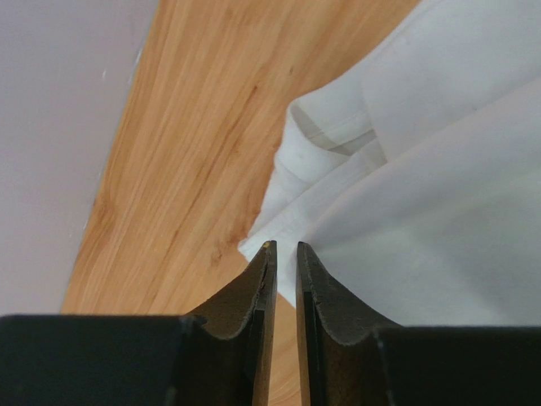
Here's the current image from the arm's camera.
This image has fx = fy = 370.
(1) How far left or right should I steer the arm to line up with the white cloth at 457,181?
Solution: 2.5 in to the right
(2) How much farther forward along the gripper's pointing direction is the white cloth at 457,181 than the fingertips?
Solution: 0.6 in
